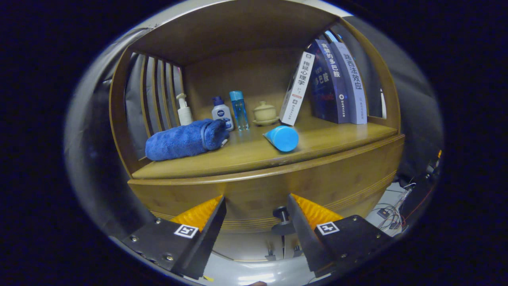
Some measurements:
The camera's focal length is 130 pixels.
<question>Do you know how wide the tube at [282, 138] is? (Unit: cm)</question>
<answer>Somewhere near 3.4 cm.</answer>
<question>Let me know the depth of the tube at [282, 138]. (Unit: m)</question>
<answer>Looks like 0.151 m.</answer>
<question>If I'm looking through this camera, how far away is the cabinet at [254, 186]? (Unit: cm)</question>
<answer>That's 13.6 cm.</answer>
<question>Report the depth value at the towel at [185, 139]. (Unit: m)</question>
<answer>Estimated at 0.197 m.</answer>
